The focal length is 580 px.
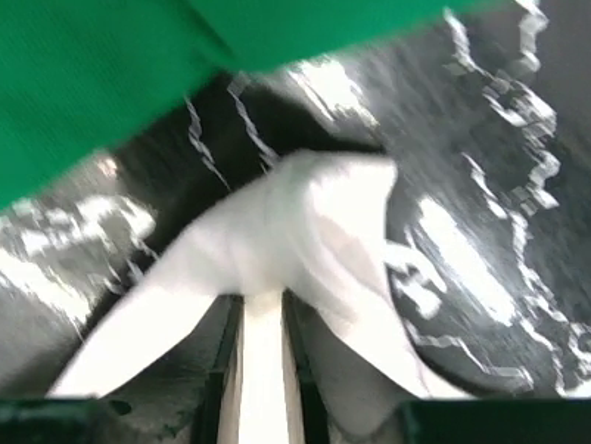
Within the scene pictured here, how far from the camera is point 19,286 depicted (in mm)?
143

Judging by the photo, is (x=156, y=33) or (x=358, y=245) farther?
(x=358, y=245)

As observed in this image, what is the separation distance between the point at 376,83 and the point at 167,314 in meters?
0.077

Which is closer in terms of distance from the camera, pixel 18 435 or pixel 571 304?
pixel 18 435

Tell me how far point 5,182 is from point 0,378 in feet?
0.311

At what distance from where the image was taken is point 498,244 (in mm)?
169

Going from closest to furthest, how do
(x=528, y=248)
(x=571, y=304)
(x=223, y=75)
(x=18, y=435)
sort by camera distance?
(x=18, y=435) < (x=223, y=75) < (x=528, y=248) < (x=571, y=304)

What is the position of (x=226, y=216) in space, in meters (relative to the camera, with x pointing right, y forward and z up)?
(-0.016, 0.135, 0.001)

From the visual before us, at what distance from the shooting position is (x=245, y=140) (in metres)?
0.130

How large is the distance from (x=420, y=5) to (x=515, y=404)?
0.180ft

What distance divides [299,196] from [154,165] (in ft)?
0.110

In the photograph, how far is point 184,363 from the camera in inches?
3.74

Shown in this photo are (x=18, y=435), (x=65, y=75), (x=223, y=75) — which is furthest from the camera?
(x=223, y=75)

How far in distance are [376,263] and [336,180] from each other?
0.031 metres

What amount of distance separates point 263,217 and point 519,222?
78 millimetres

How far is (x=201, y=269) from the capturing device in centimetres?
14.0

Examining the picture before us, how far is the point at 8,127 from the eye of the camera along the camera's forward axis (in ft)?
0.277

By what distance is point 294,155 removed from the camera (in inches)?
5.33

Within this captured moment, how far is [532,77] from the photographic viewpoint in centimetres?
13.6

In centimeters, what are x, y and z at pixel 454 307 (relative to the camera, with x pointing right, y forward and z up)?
(5.0, 18.4, -2.7)

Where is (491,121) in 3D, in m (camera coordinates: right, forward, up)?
(0.047, 0.141, 0.024)

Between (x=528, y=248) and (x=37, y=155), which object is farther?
(x=528, y=248)

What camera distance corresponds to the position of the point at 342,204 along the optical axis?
13.7 cm
